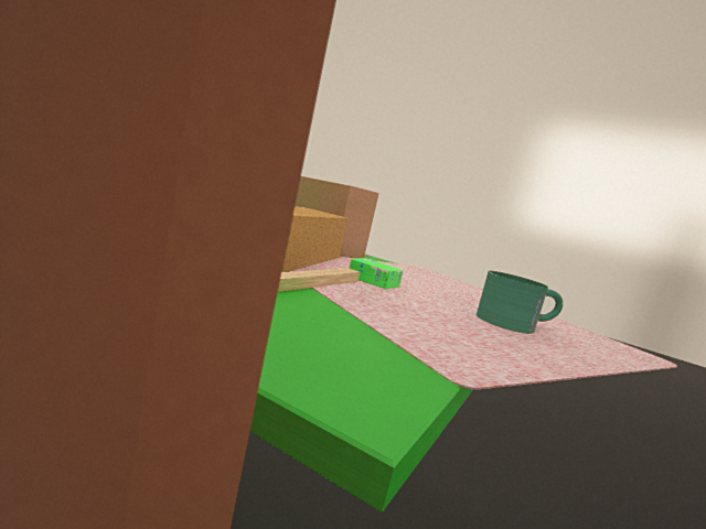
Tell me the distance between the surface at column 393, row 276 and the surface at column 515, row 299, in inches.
6.7
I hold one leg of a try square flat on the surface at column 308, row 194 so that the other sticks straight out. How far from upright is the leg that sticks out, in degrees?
90
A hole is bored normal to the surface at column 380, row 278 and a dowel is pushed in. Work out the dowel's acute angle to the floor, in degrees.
0
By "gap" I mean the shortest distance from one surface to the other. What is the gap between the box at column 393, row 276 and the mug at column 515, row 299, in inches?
4.8
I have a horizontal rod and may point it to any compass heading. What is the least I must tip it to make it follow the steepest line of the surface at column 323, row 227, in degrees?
90
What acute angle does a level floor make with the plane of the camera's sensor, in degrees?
81
